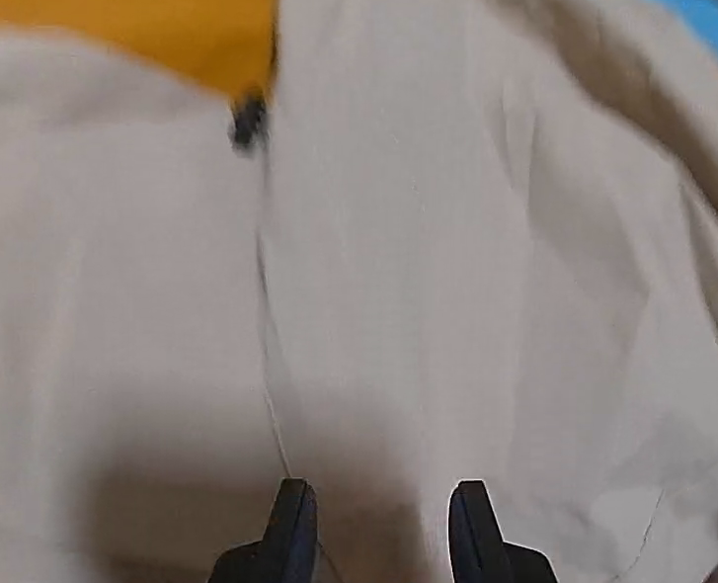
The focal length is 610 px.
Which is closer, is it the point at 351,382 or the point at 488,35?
the point at 351,382

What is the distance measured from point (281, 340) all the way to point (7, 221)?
0.354 ft

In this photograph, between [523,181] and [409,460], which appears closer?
[409,460]

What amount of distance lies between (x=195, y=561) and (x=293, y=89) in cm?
16.9

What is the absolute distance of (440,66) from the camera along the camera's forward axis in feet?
0.822

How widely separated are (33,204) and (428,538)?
0.581ft

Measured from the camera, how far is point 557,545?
191 millimetres

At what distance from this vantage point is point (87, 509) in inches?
6.75

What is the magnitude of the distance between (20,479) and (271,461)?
8.4 cm

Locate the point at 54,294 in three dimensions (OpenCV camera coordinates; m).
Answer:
(-0.103, 0.000, 0.188)

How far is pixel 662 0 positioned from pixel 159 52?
15.73 inches

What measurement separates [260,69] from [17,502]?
18.0 cm

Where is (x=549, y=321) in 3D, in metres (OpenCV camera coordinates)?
(0.073, 0.011, 0.225)

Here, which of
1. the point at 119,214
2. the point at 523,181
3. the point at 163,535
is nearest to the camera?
the point at 163,535

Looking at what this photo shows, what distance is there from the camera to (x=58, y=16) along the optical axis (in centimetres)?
21.9

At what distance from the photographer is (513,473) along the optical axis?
19.7 centimetres

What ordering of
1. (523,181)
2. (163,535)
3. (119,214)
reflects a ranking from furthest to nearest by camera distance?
(523,181)
(119,214)
(163,535)

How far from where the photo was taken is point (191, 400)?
0.622 feet

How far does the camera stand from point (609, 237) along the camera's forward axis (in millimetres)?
238

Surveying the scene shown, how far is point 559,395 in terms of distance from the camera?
21.3 cm

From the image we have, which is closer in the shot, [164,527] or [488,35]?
[164,527]

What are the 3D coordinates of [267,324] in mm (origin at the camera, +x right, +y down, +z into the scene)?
(-31, 11, 202)

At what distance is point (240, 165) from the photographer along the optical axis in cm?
21.7
